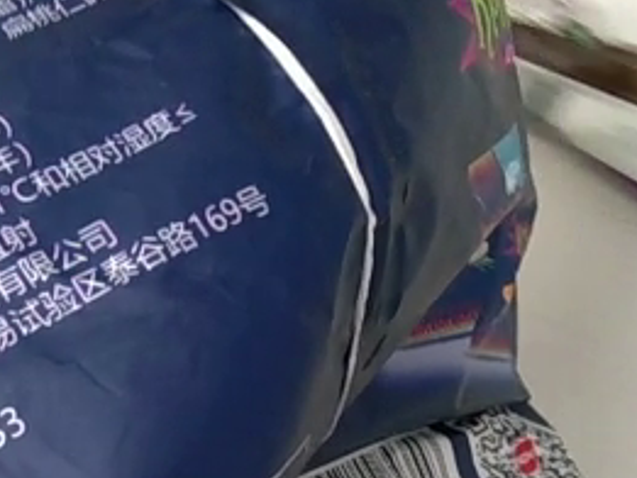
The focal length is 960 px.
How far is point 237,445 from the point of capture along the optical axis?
0.306ft

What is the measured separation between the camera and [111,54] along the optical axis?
113 millimetres

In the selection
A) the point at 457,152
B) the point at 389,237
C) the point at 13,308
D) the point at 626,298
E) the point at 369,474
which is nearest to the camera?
the point at 13,308

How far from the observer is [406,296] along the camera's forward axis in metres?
0.13

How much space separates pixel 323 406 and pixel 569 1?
0.34 m

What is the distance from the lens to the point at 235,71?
0.12 metres

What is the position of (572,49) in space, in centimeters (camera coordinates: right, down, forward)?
(9.0, -6.6, 36.4)

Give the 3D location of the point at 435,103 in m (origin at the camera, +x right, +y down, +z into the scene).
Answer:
(0.015, -0.018, 0.133)

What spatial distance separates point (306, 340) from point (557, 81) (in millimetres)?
285

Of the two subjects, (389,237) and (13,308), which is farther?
(389,237)

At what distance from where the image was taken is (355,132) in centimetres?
11.7

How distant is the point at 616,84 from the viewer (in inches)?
13.80

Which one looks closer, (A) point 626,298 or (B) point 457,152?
(B) point 457,152

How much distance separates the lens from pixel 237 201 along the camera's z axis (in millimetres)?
105

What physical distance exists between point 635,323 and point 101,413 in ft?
0.96

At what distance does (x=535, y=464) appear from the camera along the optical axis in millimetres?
210

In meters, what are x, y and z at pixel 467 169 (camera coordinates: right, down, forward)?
(0.022, -0.010, 0.145)

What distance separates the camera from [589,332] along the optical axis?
14.07 inches

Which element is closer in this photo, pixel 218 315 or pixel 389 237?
pixel 218 315

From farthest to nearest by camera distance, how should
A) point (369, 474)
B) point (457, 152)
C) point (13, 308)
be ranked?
point (369, 474) > point (457, 152) > point (13, 308)

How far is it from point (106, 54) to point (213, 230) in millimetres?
27
